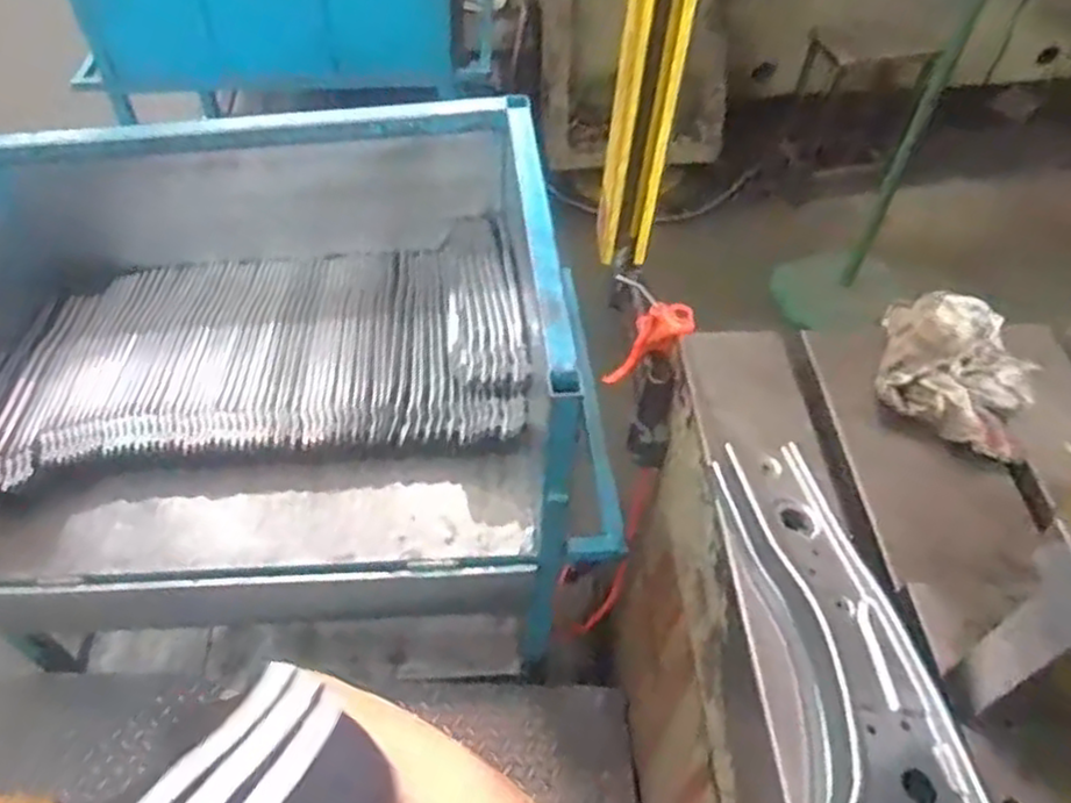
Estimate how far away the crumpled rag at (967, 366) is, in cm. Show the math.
Endpoints: (977, 297), (977, 455)
Actual span ≈ 16.7 cm
Apparent span = 455 - 297 = 158 px
Focal length ≈ 800 px
Depth = focal length × actual span / apparent span = 800 × 16.7 / 158 = 84.6 cm
